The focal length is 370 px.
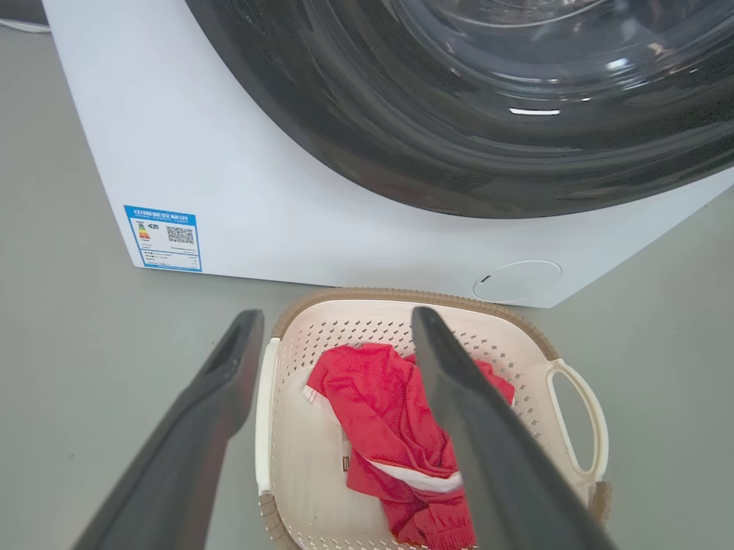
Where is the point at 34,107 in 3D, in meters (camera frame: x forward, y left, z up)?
(0.575, 0.542, 0.276)

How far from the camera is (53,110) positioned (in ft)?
1.913

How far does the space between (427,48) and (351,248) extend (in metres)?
0.234

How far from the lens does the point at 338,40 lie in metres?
0.258

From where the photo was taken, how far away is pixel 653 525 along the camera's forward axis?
19.54 inches

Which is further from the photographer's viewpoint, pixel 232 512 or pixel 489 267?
pixel 489 267

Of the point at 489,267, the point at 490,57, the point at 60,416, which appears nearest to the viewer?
the point at 490,57

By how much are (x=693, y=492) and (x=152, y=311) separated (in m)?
0.809

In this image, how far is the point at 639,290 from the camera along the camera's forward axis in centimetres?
65.3

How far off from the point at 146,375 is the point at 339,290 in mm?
251

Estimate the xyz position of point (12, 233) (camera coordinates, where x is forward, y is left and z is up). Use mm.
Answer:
(449, 458, 55)

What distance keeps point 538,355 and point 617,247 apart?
166 mm

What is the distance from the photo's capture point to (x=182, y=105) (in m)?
0.303

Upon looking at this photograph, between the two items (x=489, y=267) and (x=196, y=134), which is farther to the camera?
(x=489, y=267)

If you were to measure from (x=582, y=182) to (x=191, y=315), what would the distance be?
0.455 meters

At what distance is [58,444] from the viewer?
348 millimetres

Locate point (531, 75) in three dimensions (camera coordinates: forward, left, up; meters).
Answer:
(0.301, -0.127, 0.154)

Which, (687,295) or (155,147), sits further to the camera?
(687,295)

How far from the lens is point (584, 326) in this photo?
1.985 feet

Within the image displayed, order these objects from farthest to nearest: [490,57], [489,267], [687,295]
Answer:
[687,295]
[489,267]
[490,57]

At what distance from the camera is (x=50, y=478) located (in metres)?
0.331

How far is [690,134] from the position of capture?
0.305m

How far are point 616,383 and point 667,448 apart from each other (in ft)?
0.384
